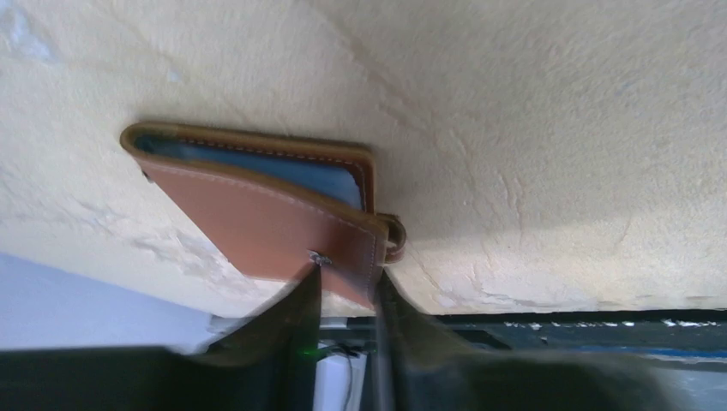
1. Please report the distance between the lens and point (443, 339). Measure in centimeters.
7.3 cm.
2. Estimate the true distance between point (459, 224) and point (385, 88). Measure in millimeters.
68 mm.
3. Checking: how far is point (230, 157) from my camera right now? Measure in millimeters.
111 mm.
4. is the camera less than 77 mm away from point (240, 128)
No.
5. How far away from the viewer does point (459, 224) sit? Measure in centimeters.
13.5 cm.
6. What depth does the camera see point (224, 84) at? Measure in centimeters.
8.9 cm.
